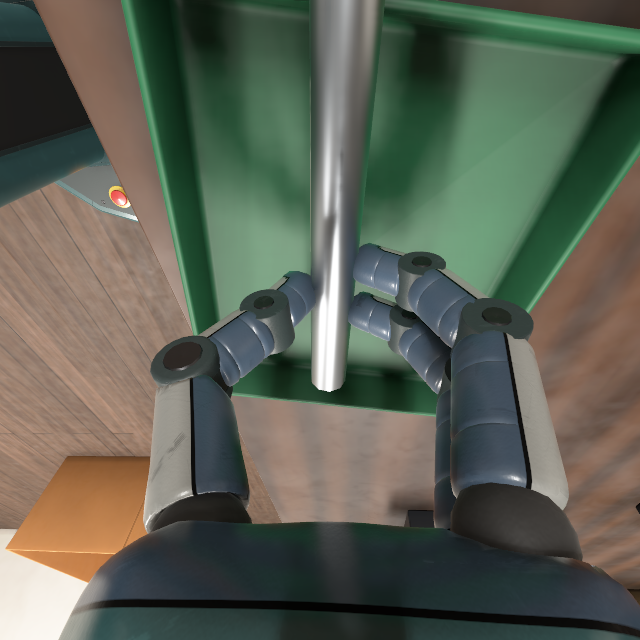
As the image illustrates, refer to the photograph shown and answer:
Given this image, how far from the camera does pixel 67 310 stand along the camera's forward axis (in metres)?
1.26

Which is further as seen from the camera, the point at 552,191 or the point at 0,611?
the point at 0,611

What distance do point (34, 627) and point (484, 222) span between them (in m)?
4.43

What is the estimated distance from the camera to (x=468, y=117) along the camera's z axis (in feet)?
0.35

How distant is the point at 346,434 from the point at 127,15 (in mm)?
244

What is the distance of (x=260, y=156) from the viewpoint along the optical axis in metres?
0.12

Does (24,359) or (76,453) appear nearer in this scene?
(24,359)

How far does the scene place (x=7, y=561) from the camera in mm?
3080

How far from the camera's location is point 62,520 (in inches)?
70.97

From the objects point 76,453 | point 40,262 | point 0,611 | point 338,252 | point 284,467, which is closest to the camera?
point 338,252

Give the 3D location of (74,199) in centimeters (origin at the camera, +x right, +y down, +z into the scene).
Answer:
(-74.3, -36.5, 96.4)

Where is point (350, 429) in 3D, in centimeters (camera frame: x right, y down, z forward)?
(2.3, 8.3, 24.2)

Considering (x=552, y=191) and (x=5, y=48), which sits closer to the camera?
(x=552, y=191)

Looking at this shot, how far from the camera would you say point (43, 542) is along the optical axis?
67.93 inches

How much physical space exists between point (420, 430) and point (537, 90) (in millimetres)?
207

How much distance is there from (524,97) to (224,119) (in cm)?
9.8

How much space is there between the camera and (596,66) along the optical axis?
0.314 ft

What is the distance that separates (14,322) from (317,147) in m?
1.77

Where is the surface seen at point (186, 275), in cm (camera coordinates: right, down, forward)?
(-5.2, -1.7, 12.4)

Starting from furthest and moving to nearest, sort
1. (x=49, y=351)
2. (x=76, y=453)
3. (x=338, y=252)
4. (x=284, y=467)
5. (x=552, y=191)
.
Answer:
(x=76, y=453), (x=49, y=351), (x=284, y=467), (x=552, y=191), (x=338, y=252)

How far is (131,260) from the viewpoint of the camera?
1.09 meters

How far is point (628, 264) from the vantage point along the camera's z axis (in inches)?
5.58

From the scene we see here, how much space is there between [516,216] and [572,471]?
0.26 meters
